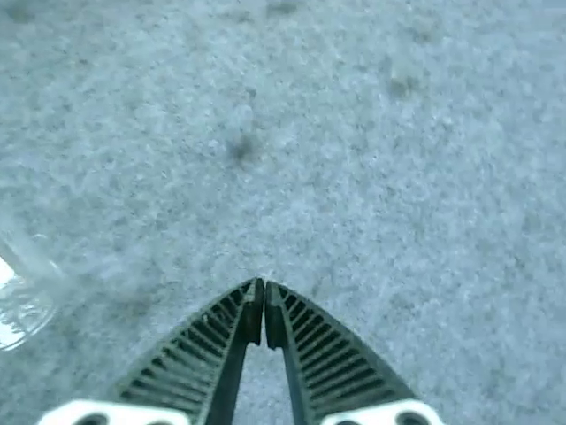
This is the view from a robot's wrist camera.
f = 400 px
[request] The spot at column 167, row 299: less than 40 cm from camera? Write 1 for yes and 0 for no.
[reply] 1
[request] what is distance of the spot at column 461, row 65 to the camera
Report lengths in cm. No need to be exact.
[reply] 24
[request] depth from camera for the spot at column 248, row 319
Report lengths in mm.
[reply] 115
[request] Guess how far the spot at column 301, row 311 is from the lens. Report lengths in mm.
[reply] 115
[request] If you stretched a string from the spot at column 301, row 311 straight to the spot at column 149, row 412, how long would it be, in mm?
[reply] 52
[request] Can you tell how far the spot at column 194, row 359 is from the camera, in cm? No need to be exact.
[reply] 9
